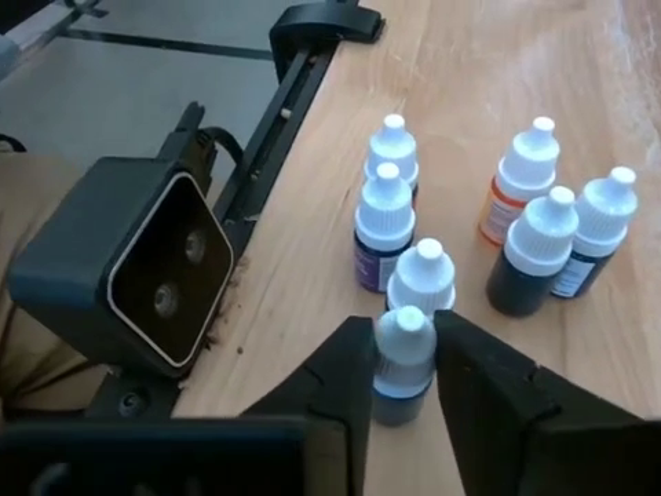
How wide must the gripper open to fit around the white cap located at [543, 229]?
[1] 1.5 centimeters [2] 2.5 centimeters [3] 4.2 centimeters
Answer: [1] 1.5 centimeters
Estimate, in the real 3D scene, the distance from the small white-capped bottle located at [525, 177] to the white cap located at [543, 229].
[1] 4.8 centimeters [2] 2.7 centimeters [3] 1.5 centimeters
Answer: [2] 2.7 centimeters
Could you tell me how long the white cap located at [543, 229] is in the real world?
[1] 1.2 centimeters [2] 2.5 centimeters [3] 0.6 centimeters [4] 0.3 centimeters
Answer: [2] 2.5 centimeters
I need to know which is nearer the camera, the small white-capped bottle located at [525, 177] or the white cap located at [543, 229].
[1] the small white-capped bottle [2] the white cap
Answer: [2] the white cap
